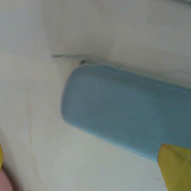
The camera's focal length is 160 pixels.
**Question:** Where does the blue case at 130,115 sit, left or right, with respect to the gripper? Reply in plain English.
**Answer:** Pretty sure it's right.

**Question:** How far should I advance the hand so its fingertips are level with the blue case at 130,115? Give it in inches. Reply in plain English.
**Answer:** 2.6 in from the fingertips.

